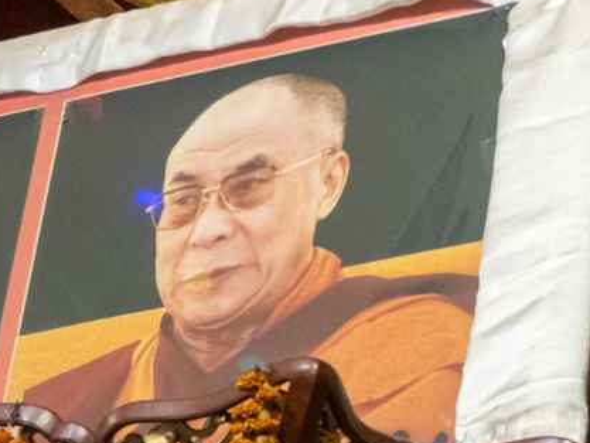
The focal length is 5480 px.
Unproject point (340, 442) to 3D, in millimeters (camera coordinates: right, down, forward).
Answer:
(40, 195, 4852)

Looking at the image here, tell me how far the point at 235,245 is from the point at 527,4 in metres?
0.44

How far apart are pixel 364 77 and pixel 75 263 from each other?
0.42 meters

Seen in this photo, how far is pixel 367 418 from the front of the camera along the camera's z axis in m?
5.90

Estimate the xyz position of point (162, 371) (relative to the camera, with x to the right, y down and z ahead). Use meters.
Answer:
(-0.15, 0.17, 6.27)

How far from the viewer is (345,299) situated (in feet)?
20.2

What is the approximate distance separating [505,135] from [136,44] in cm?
83

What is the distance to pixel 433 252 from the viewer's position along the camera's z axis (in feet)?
20.2

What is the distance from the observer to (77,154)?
6.83 metres

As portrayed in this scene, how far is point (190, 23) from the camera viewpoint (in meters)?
6.86

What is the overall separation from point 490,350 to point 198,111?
36.5 inches

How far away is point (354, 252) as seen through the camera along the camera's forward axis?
6.25 metres

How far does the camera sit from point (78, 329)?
255 inches

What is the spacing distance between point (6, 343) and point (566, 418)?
105 centimetres

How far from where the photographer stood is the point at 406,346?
6.02 meters

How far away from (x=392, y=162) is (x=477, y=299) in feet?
1.37

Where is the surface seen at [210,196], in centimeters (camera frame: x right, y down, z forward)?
(-10, -3, 649)

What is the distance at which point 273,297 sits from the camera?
6.23 meters
